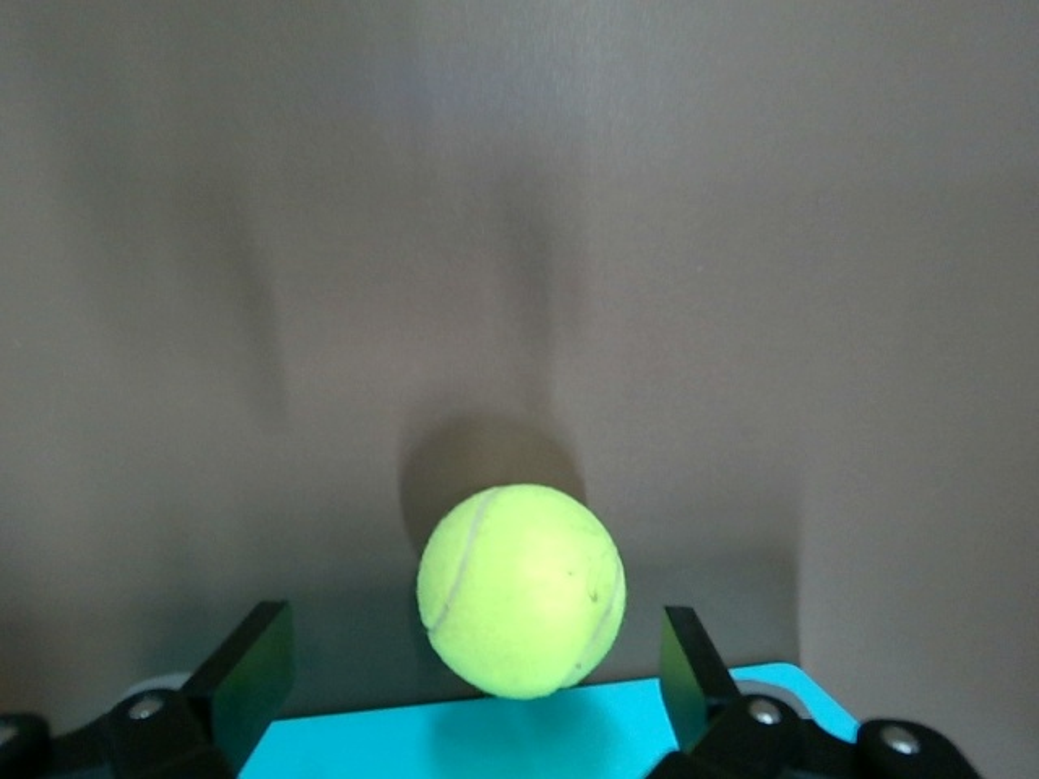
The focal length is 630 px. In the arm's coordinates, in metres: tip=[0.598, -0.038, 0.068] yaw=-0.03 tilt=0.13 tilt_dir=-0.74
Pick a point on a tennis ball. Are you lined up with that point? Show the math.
Tennis ball: at (521, 591)
Spot straight below the gripper: (479, 584)
Error right in the picture ≈ 0.012 m
Error up in the picture ≈ -0.001 m
Picture right, in the arm's axes = (cos(yaw), sin(yaw)) = (cos(-0.03), sin(-0.03)) = (1.000, -0.030)
Picture up, in the arm's axes = (-sin(yaw), cos(yaw)) = (0.030, 1.000)
Move = error right × picture right + error up × picture up = 0.012 × (1.000, -0.030) + (-0.001) × (0.030, 1.000) = (0.012, -0.001) m
Goal = tip + move = (0.598, -0.038) + (0.012, -0.001) = (0.610, -0.039) m
Length of the move = √(0.012² + (-0.001)²) = 0.012 m
Lined up (within 0.02 m)? 0.012 < 0.02, so yes
